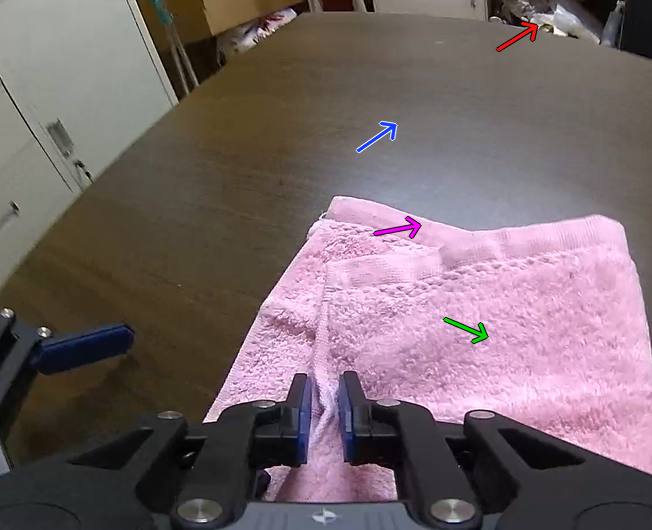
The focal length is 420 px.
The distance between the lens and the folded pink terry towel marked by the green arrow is 16.9 centimeters.
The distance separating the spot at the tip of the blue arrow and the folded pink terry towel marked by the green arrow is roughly 22.5 centimeters.
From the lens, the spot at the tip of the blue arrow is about 34.0 centimeters away.
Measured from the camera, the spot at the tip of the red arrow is 115.7 centimeters away.
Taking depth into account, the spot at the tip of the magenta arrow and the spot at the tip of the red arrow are 136.5 centimeters apart.
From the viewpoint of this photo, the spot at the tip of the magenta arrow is 25.4 centimeters away.
